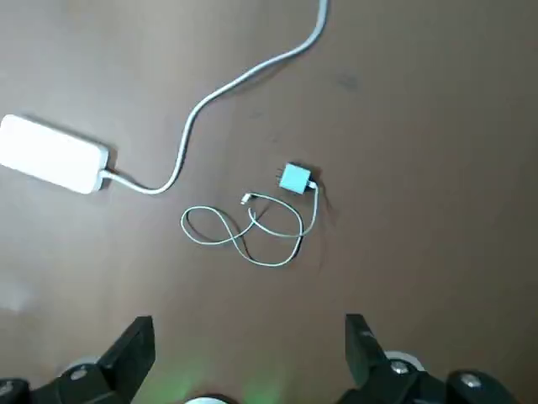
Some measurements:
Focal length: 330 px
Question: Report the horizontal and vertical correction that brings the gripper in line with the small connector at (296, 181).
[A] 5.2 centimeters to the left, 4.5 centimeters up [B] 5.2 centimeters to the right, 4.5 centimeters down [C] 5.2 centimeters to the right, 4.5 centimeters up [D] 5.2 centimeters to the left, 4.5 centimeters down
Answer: C

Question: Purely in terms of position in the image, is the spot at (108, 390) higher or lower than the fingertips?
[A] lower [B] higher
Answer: A

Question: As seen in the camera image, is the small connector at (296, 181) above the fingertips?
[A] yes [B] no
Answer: A

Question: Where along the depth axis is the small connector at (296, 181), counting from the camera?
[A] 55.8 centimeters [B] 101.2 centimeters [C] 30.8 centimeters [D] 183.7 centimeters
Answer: A

